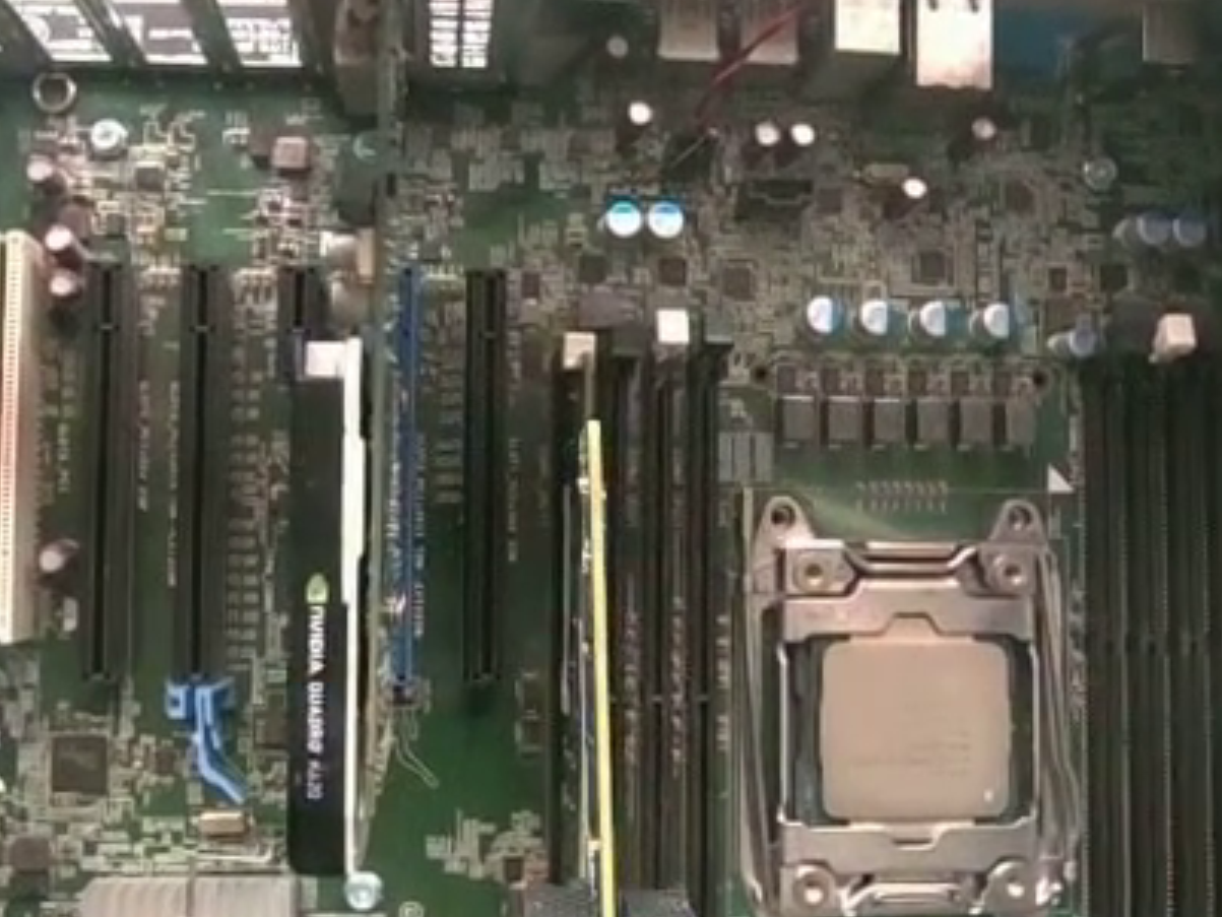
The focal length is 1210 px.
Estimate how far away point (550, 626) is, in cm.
26.8
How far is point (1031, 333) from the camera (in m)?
0.28
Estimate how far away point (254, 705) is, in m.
0.26
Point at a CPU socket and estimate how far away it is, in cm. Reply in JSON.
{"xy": [903, 744], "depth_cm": 26.7}
